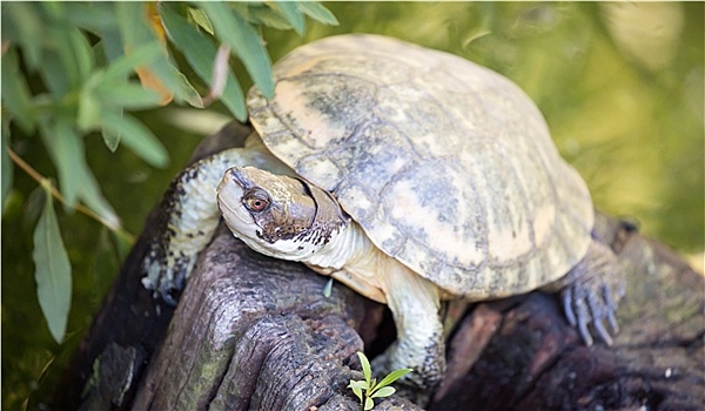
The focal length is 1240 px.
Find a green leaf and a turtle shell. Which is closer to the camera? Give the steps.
Green leaf: at (52, 270), depth ≈ 49.3 cm
Turtle shell: at (429, 161), depth ≈ 54.3 cm
Depths: 49.3 < 54.3
Closer: green leaf
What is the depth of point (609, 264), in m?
0.641
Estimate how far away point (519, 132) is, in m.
0.596
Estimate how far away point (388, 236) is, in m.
0.530
